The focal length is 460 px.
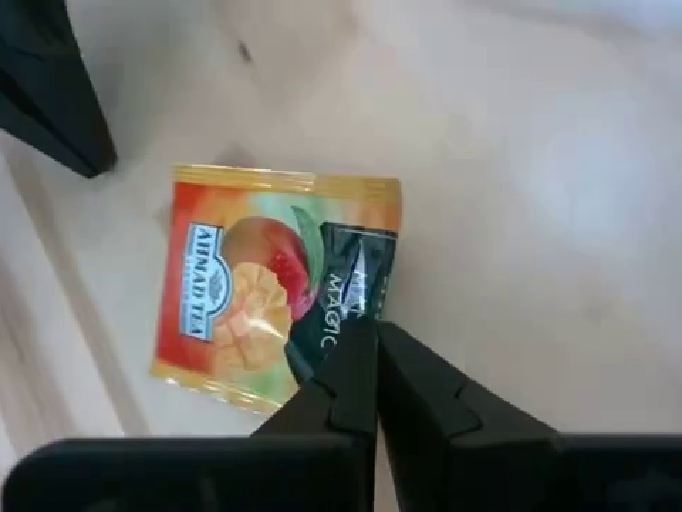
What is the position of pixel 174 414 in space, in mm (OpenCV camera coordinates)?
(-47, 44, 128)

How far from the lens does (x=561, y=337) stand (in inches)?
3.90

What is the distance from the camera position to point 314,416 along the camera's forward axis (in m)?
0.063

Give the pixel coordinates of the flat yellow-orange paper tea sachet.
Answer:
(260, 292)

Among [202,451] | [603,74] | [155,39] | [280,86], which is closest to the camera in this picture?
[202,451]

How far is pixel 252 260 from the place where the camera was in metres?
0.118

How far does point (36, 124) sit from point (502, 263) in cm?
14.2

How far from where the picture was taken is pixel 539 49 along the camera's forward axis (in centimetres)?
11.3

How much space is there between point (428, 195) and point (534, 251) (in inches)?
1.10

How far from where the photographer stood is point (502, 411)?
0.065 metres

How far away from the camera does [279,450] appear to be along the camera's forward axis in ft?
0.116

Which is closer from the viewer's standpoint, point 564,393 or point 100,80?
point 564,393

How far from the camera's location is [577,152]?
10.5 centimetres

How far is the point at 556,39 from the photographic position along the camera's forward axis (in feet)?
0.366

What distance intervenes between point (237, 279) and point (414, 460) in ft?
0.213

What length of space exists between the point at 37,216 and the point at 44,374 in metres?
0.056

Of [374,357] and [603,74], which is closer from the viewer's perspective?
[374,357]

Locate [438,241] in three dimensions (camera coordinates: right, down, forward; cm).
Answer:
(2.3, -0.4, 11.2)
